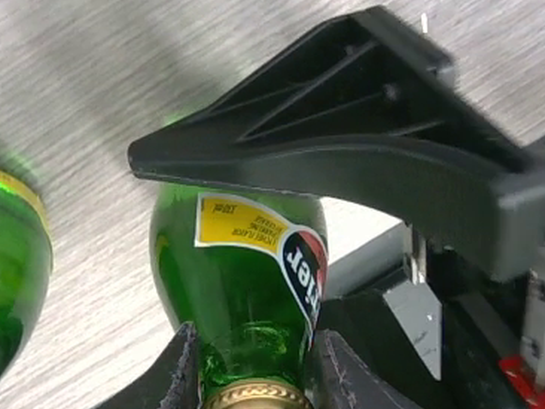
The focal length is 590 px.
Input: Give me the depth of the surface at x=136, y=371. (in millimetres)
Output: 336 millimetres
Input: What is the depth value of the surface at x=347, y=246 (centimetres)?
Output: 34.0 centimetres
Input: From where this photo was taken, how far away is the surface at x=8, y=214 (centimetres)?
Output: 22.8 centimetres
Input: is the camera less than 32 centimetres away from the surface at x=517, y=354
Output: yes
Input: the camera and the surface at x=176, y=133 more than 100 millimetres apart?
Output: yes
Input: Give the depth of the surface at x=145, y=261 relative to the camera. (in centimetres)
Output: 31.2 centimetres
